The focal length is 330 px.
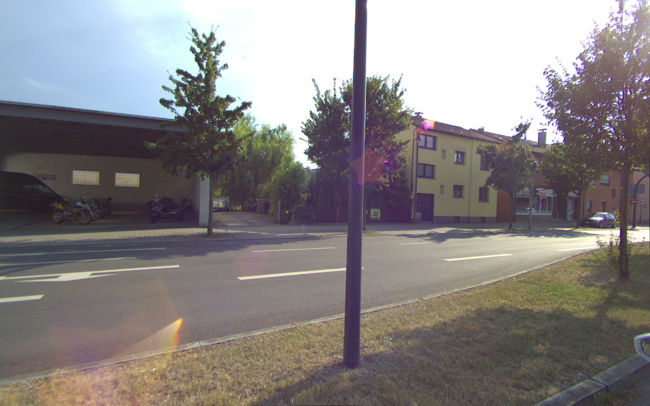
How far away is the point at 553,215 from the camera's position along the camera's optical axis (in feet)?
121

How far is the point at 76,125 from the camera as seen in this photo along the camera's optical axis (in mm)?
17817

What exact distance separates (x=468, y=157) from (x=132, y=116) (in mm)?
25124

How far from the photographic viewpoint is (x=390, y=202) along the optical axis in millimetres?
24450

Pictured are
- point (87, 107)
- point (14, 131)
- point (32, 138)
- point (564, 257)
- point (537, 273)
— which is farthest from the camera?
point (32, 138)

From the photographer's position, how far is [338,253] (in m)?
9.95

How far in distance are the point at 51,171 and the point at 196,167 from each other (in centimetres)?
2413

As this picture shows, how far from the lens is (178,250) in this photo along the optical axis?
32.0 feet

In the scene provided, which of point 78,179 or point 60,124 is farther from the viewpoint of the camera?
point 78,179

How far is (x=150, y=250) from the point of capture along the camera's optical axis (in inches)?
372

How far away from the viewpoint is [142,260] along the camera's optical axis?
26.3 feet

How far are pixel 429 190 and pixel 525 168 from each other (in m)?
6.85

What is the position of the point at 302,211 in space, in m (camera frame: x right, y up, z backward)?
(-1.57, -0.34, -20.85)

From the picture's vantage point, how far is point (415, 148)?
83.5 ft

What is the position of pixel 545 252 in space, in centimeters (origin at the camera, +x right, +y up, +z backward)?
(714, -149, -1092)

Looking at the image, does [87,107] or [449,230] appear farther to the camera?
[449,230]

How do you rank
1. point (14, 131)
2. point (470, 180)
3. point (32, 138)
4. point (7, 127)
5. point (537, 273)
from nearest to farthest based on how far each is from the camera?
point (537, 273) → point (7, 127) → point (14, 131) → point (32, 138) → point (470, 180)

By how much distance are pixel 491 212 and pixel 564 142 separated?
2609 cm

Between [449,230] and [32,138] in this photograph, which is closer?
[449,230]

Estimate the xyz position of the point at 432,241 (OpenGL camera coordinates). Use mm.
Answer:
(4250, -1400, -13512)

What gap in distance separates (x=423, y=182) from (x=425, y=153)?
2233mm

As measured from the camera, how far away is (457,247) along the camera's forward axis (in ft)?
38.4

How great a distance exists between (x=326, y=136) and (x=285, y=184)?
7.83 m
